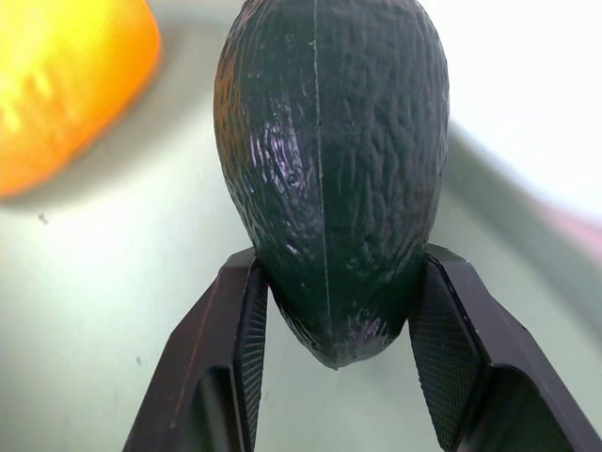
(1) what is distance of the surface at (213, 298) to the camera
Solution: ~6.9 cm
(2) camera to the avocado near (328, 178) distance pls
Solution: ~6.3 cm
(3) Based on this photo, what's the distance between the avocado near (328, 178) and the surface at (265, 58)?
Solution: ~2.4 cm
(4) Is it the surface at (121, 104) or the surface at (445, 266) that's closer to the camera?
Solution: The surface at (445, 266)
